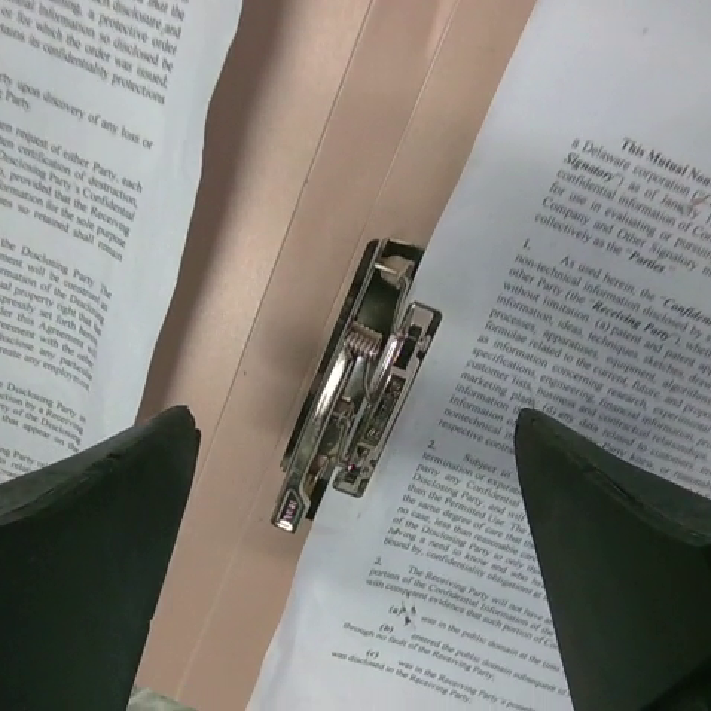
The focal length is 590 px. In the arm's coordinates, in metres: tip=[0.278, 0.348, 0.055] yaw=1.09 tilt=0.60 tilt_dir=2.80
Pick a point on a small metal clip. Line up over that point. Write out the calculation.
Small metal clip: at (384, 332)
Going straight down, the gripper lands at: (369, 380)
Offset right in the image ≈ 0.005 m
Offset up in the image ≈ 0.015 m
Image right, in the arm's axes = (cos(yaw), sin(yaw)) = (cos(1.09), sin(1.09)) = (0.462, 0.887)
Image up, in the arm's axes = (-sin(yaw), cos(yaw)) = (-0.887, 0.462)
Move = offset right · image right + offset up · image up = 0.005 · (0.462, 0.887) + 0.015 · (-0.887, 0.462) = (-0.011, 0.011) m
New position = tip + move = (0.278, 0.348) + (-0.011, 0.011) = (0.267, 0.359) m
Length of the move = √((-0.011)² + 0.011²) = 0.016 m
Lined up to begin with (within 0.02 m)? 0.016 < 0.02, so yes
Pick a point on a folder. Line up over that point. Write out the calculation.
Folder: at (351, 100)
Going straight down, the gripper lands at: (369, 380)
Offset right in the image ≈ -0.005 m
Offset up in the image ≈ 0.081 m
Image right, in the arm's axes = (cos(yaw), sin(yaw)) = (cos(1.09), sin(1.09)) = (0.462, 0.887)
Image up, in the arm's axes = (-sin(yaw), cos(yaw)) = (-0.887, 0.462)
Move = offset right · image right + offset up · image up = -0.005 · (0.462, 0.887) + 0.081 · (-0.887, 0.462) = (-0.074, 0.033) m
New position = tip + move = (0.278, 0.348) + (-0.074, 0.033) = (0.204, 0.381) m
Length of the move = √((-0.074)² + 0.033²) = 0.081 m
Lined up to begin with (within 0.02 m)? 0.081 ≥ 0.02, so no
